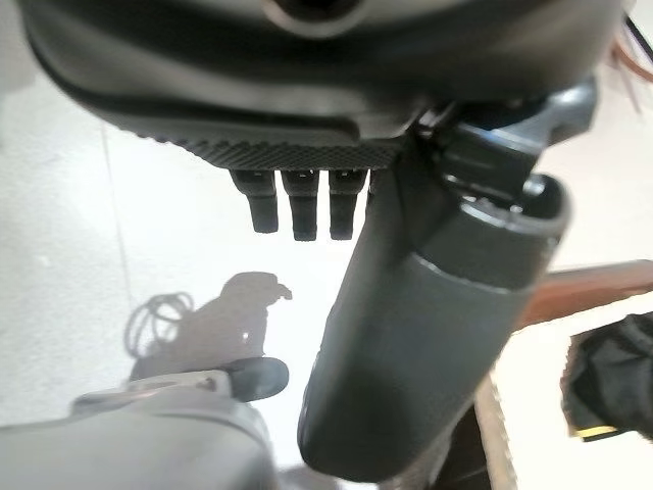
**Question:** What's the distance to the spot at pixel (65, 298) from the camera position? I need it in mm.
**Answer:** Roughly 508 millimeters.

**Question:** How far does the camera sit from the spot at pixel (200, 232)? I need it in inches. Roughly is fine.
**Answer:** That's 24 inches.

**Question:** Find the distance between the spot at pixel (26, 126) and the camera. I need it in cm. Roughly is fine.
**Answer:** Looks like 57 centimeters.

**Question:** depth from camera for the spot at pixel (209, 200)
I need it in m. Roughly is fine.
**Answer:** It's about 0.64 meters away.

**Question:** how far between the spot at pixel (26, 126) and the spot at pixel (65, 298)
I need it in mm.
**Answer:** Straight line: 314 millimeters.

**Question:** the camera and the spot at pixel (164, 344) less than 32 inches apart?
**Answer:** Yes.

